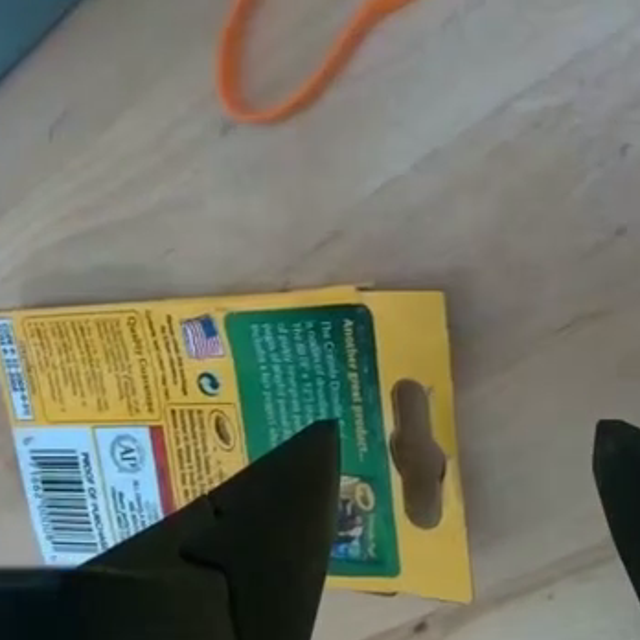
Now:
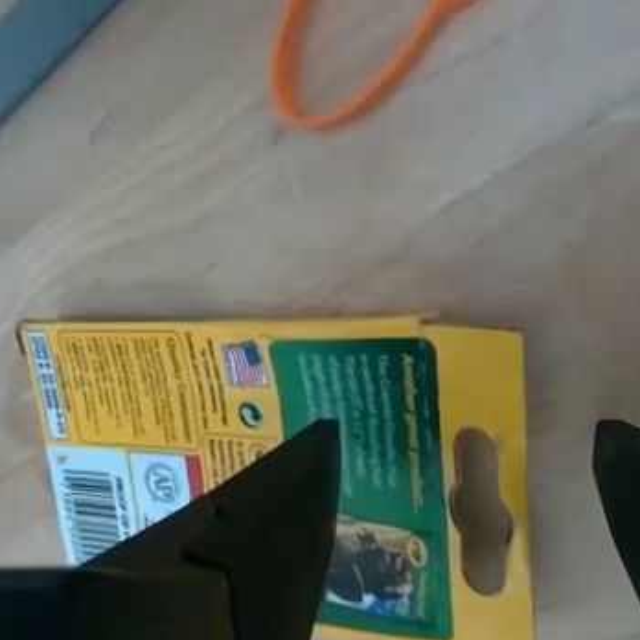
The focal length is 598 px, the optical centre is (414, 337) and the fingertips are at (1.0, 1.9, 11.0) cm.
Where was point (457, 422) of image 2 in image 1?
[394, 376]
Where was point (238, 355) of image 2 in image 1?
[195, 329]
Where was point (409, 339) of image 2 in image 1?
[348, 304]
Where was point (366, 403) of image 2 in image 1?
[313, 365]
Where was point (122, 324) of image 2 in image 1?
[85, 307]
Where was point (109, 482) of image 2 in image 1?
[76, 458]
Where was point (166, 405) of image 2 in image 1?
[129, 380]
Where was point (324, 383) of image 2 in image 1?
[275, 349]
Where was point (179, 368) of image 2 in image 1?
[140, 345]
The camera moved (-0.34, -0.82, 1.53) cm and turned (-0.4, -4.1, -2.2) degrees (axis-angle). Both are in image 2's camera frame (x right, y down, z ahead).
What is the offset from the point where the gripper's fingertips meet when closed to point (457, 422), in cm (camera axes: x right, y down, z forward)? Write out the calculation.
Match in image 1: (394, 376)
Lens distortion: small
Corrected for the turn = (394, 376) rotated by (0.4, 4.1, 2.2) degrees = (435, 372)
Parallax in y = 372 - 422 = -50 px
Pixels from centre = 372 - 337 = 35 px
Depth = (focal length * move down - pixels from centre * move ahead) / parallax = (598 * (-0.82) - 35 * 1.53) / (-50) = (-490.36 - 53.55) / (-50) = -543.91 / (-50) = 10.9 cm
Right of the camera = (x - centre x) * depth / focal length = (457 - 414) * 10.9 / 598 = 0.8 cm
Down from the camera = (y - centre y) * depth / focal length = (422 - 337) * 10.9 / 598 = 1.5 cm
From the fingertips = (right, down, depth) - fingertips = (0.8, 1.5, 10.9) - (1.0, 1.9, 11.0) = (-0.2, -0.4, -0.1) cm
Between the fingers? yes
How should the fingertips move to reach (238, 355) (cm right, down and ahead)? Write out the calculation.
Match in image 1: (195, 329)
Lens distortion: small
Corrected for the turn = (195, 329) rotated by (0.4, 4.1, 2.2) degrees = (243, 318)
Parallax in y = 318 - 355 = -37 px
Pixels from centre = 318 - 337 = -19 px
Depth = (focal length * move down - pixels from centre * move ahead) / parallax = (598 * (-0.82) - (-19) * 1.53) / (-37) = (-490.36 - (-29.07)) / (-37) = -461.29 / (-37) = 12.5 cm
Right of the camera = (x - centre x) * depth / focal length = (238 - 414) * 12.5 / 598 = -3.7 cm
Down from the camera = (y - centre y) * depth / focal length = (355 - 337) * 12.5 / 598 = 0.4 cm
From the fingertips = (right, down, depth) - fingertips = (-3.7, 0.4, 12.5) - (1.0, 1.9, 11.0) = (-4.7, -1.5, 1.5) cm
Between the fingers? no
